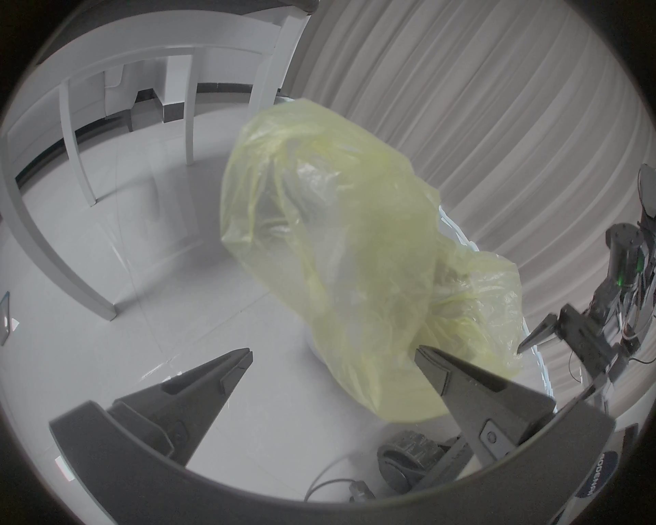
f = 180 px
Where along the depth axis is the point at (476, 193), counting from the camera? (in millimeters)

The point at (476, 193) has a depth from the camera of 909 millimeters.

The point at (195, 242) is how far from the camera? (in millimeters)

The camera is separated from the point at (195, 242) by 331 millimeters.

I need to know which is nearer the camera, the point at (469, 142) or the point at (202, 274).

Between the point at (469, 142) and the point at (202, 274), the one more in the foreground is the point at (202, 274).

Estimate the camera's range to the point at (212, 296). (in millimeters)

Seen from the camera, the point at (212, 296) lies at a depth of 294 millimeters.

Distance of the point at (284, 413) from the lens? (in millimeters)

The point at (284, 413) has a depth from the camera of 240 millimeters.

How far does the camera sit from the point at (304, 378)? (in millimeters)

Seen from the camera, the point at (304, 378) lies at a depth of 286 millimeters.

